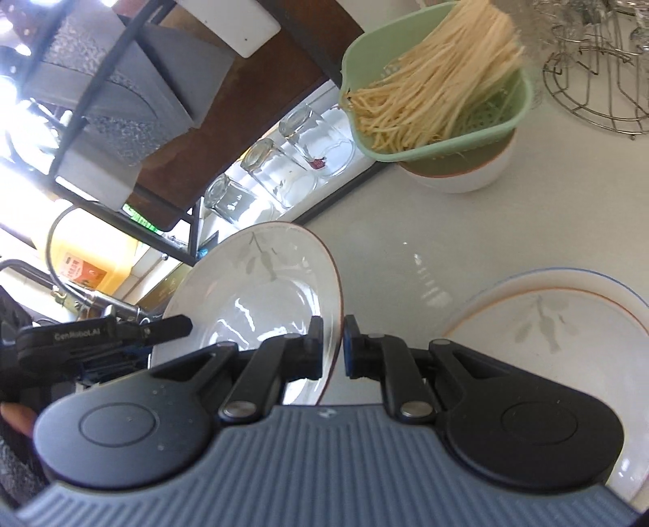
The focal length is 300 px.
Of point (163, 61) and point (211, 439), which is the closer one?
point (211, 439)

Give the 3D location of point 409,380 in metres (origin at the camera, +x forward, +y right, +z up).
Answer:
(0.066, 0.020, -0.032)

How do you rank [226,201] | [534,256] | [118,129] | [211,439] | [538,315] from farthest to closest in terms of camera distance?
[226,201] → [118,129] → [534,256] → [538,315] → [211,439]

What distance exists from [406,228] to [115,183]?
32.1cm

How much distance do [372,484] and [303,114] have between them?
1.189 feet

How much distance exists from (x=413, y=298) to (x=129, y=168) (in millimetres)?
330

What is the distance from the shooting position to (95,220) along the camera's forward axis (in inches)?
22.27

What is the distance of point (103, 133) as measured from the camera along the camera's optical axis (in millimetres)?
226

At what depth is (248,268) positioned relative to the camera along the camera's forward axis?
0.686 feet

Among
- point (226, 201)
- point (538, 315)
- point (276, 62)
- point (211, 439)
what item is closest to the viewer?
point (211, 439)

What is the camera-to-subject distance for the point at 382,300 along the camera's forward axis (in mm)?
268

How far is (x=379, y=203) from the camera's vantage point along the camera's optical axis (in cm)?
31.9

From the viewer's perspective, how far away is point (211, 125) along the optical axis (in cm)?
32.4

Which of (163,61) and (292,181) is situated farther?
(292,181)

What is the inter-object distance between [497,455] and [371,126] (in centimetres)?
21.8

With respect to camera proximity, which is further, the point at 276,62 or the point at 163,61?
the point at 276,62

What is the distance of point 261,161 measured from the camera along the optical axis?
0.36 metres

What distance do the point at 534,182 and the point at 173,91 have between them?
0.35m

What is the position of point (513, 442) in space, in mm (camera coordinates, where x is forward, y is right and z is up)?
(38, 34, -36)

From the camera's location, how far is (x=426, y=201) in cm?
28.5

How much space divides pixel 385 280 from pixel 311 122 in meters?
0.21

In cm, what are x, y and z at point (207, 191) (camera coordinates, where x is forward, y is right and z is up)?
(39.2, -16.9, 7.9)

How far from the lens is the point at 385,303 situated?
10.47 inches
